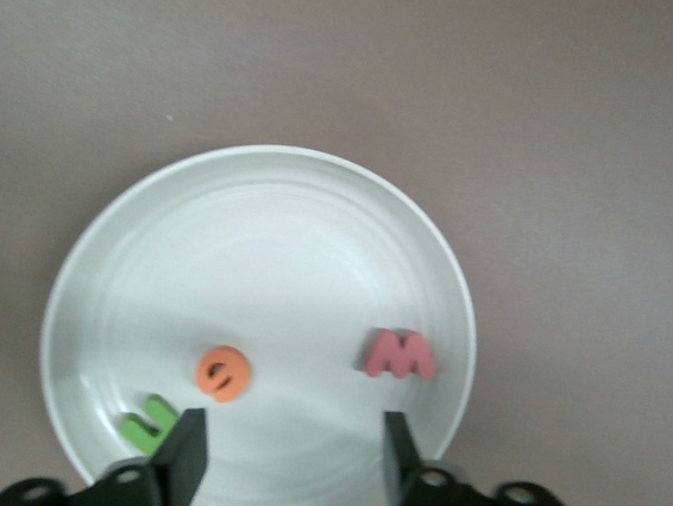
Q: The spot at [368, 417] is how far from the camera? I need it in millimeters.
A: 241 millimeters
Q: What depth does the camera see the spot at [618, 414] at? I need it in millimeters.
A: 276 millimeters
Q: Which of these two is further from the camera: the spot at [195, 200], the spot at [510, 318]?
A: the spot at [510, 318]
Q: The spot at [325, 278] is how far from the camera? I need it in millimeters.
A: 229 millimeters
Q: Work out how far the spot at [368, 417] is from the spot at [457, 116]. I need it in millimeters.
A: 163 millimeters
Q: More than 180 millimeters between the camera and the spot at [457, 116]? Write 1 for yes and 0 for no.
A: 1
